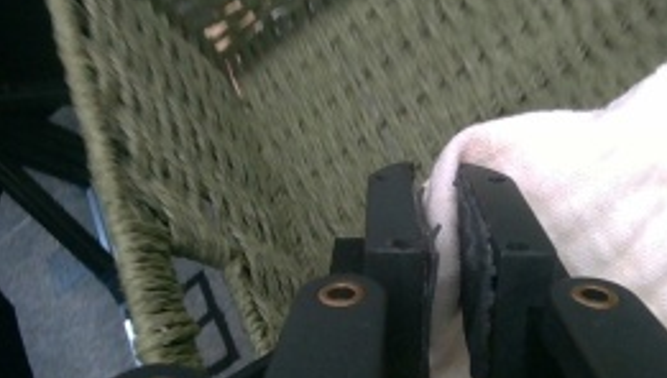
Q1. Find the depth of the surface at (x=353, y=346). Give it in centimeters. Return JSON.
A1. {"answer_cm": 6.6}

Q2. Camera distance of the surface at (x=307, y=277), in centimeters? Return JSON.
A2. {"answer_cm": 24.3}

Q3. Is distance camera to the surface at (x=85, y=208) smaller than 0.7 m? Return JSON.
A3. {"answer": false}

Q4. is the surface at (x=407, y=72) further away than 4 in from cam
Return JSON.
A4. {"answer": true}

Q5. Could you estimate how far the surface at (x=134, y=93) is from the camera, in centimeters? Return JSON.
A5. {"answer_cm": 19.4}

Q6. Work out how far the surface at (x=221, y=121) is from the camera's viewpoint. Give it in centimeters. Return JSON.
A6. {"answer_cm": 25.2}

